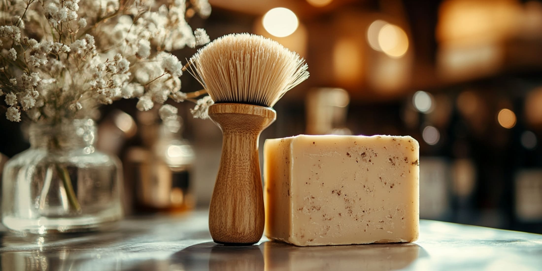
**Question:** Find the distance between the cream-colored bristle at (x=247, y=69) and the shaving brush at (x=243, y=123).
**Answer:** I get 29 mm.

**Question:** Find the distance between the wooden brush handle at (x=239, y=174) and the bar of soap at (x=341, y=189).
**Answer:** I get 56 mm.

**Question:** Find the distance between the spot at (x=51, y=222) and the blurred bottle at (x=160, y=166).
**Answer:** I get 196 mm.

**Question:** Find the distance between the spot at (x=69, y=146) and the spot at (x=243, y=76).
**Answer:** I get 135 mm.

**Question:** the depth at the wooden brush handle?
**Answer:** Approximately 343 mm.

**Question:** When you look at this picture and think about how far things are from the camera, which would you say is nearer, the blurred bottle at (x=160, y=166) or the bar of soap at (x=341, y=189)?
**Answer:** Pretty sure it's the bar of soap.

